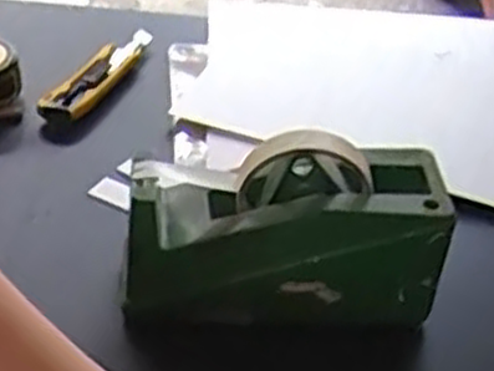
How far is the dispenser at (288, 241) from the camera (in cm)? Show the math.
Endpoints: (127, 226), (454, 231)
Physical size ≈ 21.0 cm
Size in the image = √((454 − 127)² + (231 − 226)²) = 327 px
Focal length ≈ 930 px
Distance from the camera = focal length × physical size ÷ size in the image = 930 × 21.0 ÷ 327 = 59.7 cm
